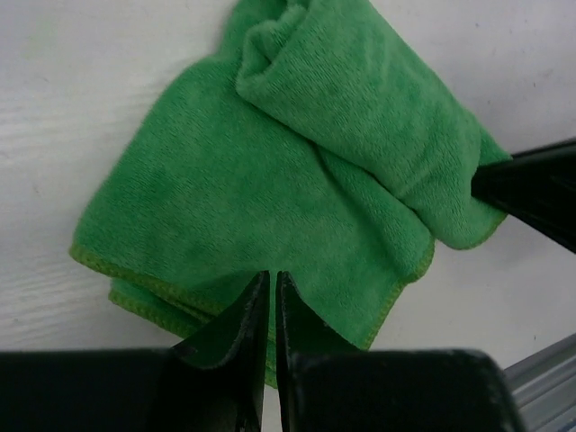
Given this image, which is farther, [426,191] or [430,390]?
[426,191]

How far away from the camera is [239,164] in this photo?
14.4cm

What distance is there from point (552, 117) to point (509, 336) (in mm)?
167

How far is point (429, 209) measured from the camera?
0.167 metres

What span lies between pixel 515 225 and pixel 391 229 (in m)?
0.142

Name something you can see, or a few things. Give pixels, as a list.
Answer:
- cloth (272, 281)

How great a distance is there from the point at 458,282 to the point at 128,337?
0.204 metres

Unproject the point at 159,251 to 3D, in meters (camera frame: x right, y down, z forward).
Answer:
(-0.051, 0.012, 0.133)

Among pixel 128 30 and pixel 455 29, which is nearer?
pixel 128 30

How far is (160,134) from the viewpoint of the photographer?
0.128 meters

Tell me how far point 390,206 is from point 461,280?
111 millimetres

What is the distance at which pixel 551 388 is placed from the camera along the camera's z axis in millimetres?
290

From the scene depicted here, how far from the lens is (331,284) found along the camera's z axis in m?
0.172

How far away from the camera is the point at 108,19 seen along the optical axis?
0.468 ft

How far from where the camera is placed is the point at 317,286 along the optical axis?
0.169 meters

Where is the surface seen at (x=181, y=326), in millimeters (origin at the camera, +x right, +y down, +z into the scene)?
(-48, 45, 148)

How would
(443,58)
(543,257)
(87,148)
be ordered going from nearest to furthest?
1. (87,148)
2. (443,58)
3. (543,257)

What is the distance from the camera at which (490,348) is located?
25.8 centimetres
